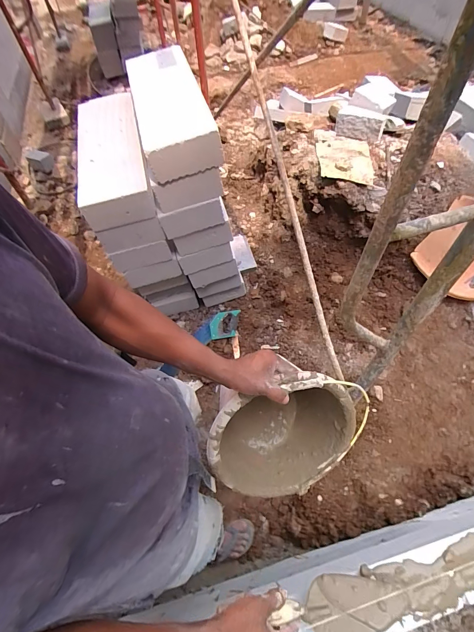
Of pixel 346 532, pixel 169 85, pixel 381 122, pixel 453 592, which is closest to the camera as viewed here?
pixel 453 592

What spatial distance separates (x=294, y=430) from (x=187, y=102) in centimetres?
120.1

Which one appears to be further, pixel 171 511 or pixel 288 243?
pixel 288 243

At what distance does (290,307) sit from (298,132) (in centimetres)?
100.9

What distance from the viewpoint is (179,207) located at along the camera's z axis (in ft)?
3.39

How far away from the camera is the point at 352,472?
120.4 cm

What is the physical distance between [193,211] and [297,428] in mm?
742

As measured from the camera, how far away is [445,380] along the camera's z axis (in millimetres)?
1351

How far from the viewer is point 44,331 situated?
0.25m

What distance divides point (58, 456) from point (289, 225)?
5.316 ft

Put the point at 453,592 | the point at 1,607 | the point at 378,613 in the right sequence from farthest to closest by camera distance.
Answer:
the point at 453,592
the point at 378,613
the point at 1,607

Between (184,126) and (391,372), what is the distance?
130.9 centimetres

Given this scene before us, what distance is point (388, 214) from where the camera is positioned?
0.39 metres

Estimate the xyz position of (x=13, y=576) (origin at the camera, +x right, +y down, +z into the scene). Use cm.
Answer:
(-14.5, 17.0, 20.8)

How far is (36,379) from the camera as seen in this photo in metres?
0.24

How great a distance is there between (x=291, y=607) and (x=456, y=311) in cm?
146.4

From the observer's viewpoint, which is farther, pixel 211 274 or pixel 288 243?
pixel 288 243

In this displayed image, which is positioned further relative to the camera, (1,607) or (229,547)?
(229,547)

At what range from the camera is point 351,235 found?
62.05 inches

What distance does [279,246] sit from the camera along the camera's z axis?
1731mm

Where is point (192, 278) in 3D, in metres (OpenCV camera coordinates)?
(-0.183, -0.157, 1.324)

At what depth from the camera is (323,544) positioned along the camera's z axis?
1088 mm

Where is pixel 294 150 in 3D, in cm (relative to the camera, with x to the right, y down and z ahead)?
(30.3, -86.4, 166.9)
